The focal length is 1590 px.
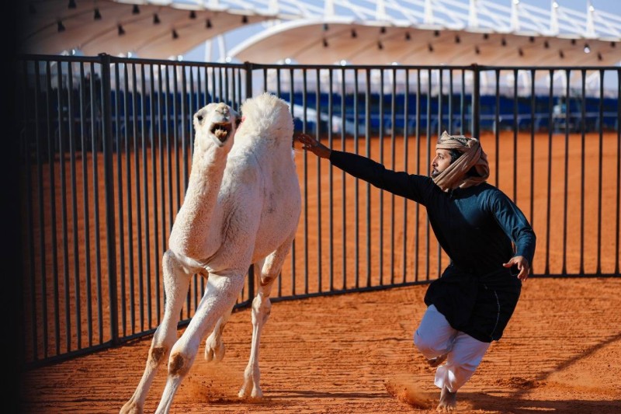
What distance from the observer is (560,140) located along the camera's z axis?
7742 centimetres

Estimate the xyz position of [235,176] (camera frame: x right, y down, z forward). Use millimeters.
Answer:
(-470, -190, 9999)

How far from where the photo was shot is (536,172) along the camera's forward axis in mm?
47896

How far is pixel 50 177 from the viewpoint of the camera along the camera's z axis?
12755 millimetres

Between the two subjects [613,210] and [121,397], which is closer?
[121,397]

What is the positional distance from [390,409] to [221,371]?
2.46 meters

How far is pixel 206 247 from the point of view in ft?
29.8

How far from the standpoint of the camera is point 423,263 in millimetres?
23060

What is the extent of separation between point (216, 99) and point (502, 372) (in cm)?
628

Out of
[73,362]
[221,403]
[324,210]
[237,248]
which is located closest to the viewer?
[237,248]

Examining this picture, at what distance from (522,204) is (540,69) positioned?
16.0 metres

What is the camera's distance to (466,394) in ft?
39.0

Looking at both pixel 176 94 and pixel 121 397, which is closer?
pixel 121 397

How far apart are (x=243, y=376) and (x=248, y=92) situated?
6296mm

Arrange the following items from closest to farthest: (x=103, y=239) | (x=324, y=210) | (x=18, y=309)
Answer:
1. (x=18, y=309)
2. (x=103, y=239)
3. (x=324, y=210)

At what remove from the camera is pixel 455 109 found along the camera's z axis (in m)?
73.3

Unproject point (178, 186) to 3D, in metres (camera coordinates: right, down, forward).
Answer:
(-1.28, -0.20, 15.48)

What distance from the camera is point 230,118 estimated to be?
316 inches

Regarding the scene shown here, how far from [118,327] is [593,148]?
49179 millimetres

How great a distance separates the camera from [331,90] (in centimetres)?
1885

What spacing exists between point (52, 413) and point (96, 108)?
4.02 metres

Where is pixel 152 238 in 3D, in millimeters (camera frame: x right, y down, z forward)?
(-2836, 557, 28634)

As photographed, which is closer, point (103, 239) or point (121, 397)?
point (121, 397)
